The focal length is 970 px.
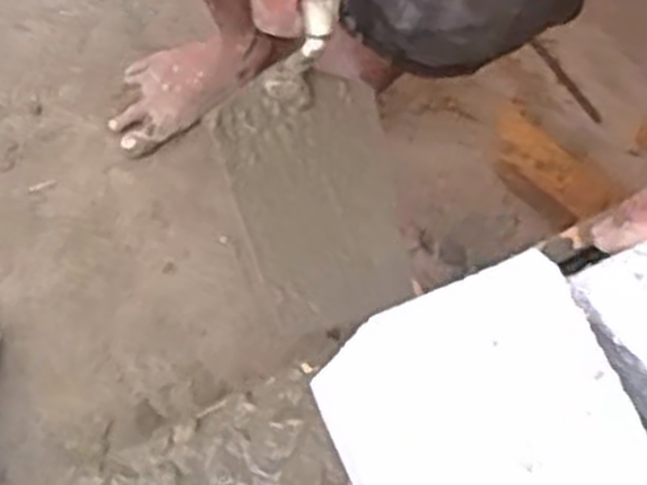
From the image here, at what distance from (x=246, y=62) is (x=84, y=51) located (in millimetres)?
219

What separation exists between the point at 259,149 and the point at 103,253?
23.42 inches

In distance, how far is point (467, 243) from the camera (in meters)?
1.207

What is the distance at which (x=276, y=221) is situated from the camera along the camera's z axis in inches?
21.67

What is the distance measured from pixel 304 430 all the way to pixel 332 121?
18.7 centimetres

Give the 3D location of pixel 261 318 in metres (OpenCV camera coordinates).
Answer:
(-0.074, 0.085, 1.093)

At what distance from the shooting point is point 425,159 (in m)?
1.224

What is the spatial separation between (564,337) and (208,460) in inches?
11.04

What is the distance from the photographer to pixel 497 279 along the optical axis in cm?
39.1

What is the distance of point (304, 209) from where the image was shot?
563 millimetres

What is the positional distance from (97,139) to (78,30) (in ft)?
0.483

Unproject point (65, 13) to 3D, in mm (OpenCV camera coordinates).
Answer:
(-327, -290, 1182)

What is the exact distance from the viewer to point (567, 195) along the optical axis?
1149 millimetres

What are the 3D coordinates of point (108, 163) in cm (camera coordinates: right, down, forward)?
(-26.0, -9.5, 114.1)

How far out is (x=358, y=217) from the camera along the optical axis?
58.3 cm

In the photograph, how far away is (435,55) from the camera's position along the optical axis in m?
0.826

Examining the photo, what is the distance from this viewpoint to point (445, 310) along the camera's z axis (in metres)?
0.390
